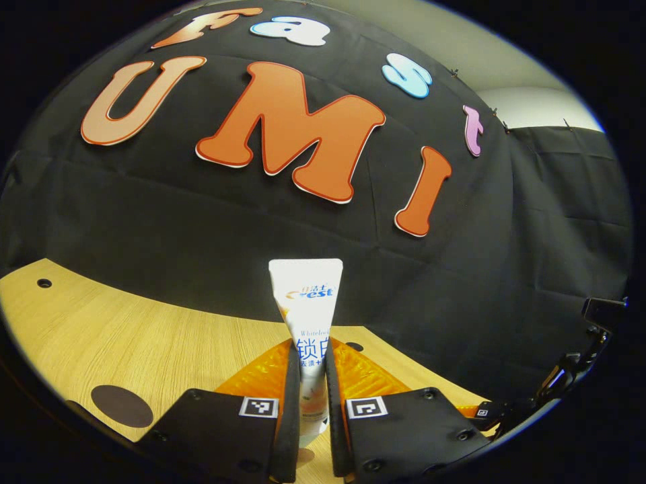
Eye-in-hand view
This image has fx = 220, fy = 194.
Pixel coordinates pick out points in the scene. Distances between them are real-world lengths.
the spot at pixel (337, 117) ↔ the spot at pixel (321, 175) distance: 17.9 centimetres
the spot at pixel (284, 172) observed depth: 43.6 centimetres
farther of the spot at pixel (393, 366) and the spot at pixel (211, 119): the spot at pixel (393, 366)
